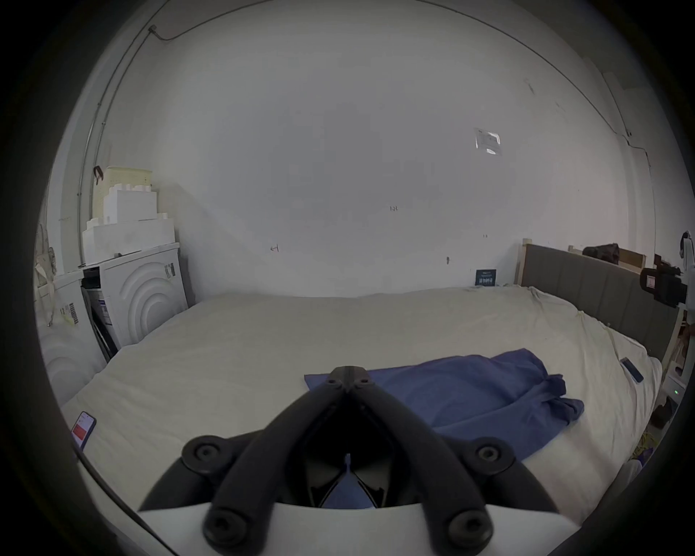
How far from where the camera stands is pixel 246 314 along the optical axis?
81.7cm

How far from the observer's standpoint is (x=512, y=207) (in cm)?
102.4

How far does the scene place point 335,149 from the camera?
0.931m

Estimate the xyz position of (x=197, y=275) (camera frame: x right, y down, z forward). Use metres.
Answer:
(-0.951, -0.020, 1.075)

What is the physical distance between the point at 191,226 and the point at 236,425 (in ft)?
3.892

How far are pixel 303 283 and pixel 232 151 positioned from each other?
877 mm

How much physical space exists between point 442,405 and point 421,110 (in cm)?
135.6

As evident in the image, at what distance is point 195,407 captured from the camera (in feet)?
1.029

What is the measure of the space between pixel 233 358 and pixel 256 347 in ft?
0.281

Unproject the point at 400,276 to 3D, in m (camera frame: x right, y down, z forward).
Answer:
(0.290, -0.013, 1.114)

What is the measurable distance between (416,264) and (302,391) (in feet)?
2.952

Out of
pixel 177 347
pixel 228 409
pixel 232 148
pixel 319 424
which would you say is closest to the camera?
pixel 319 424

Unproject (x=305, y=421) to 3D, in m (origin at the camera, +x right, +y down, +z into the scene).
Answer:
(-0.015, 0.051, 0.061)

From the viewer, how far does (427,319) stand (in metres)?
0.751

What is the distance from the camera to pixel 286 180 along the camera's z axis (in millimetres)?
965

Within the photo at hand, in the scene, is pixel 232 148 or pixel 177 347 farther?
pixel 232 148

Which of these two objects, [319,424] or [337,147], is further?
[337,147]

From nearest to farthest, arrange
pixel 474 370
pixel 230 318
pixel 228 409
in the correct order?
pixel 228 409
pixel 474 370
pixel 230 318

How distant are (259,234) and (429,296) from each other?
961 millimetres

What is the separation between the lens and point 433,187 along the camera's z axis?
3.266 ft

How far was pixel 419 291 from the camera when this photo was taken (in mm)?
1082

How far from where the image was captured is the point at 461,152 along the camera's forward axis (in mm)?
938

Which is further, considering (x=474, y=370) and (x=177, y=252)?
(x=177, y=252)
